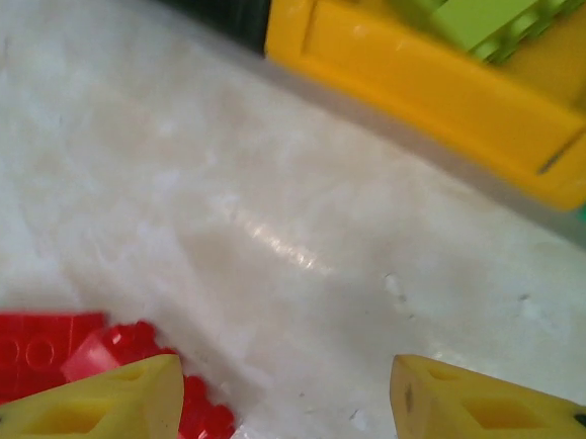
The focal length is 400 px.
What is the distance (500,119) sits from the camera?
12.5 centimetres

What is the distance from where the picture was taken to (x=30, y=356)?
0.510ft

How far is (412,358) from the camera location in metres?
0.085

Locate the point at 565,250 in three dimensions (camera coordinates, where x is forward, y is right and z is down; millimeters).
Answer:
(153, 104, 12)

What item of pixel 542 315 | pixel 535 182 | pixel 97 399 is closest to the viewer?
pixel 97 399

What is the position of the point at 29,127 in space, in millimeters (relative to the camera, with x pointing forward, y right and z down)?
(199, -134, -47)

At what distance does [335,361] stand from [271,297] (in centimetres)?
3.6

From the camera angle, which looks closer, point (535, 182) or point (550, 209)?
point (535, 182)

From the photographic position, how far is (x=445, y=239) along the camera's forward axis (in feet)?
0.525

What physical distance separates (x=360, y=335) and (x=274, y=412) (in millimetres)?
47

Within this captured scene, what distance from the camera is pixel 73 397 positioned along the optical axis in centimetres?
6.9

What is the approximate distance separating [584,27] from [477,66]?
0.077 metres

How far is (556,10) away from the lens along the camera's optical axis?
14.0 centimetres

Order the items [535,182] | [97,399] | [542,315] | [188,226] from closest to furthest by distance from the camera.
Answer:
[97,399]
[535,182]
[542,315]
[188,226]

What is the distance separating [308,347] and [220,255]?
2.12 inches

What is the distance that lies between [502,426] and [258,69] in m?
0.164

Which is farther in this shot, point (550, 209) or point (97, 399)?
point (550, 209)

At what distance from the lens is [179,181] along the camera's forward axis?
0.596ft

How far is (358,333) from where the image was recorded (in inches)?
6.28

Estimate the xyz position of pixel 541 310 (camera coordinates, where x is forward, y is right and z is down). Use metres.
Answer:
(0.151, 0.094, 0.034)

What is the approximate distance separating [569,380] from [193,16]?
200 mm

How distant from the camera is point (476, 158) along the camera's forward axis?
0.134 metres
